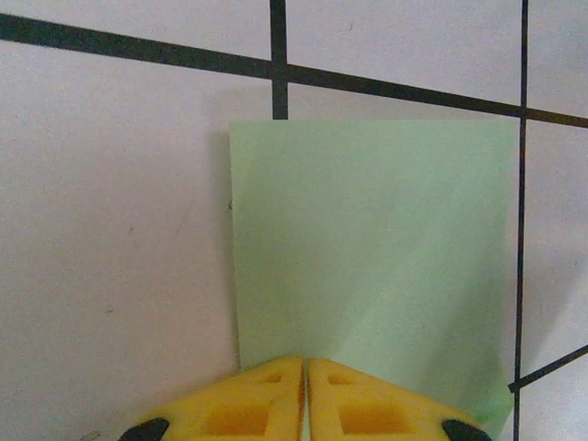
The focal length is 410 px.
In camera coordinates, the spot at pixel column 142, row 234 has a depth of 7.4 cm.
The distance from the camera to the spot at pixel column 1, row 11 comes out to 6.2 cm.
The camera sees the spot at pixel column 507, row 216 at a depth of 13.9 cm.
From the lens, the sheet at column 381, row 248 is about 10.7 cm away.
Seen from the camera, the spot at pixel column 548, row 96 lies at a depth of 15.0 cm.
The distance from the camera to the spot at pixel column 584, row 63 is 16.5 cm.
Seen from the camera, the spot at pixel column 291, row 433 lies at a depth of 6.0 cm.
